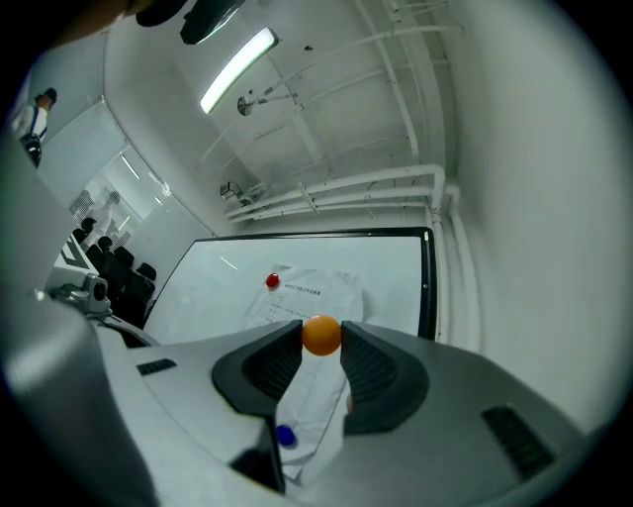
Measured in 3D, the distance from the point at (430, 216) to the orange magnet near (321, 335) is 1.43 m.
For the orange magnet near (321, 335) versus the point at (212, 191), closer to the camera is the orange magnet near (321, 335).
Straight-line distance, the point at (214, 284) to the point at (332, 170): 2.20 m.
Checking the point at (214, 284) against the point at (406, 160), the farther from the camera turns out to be the point at (406, 160).
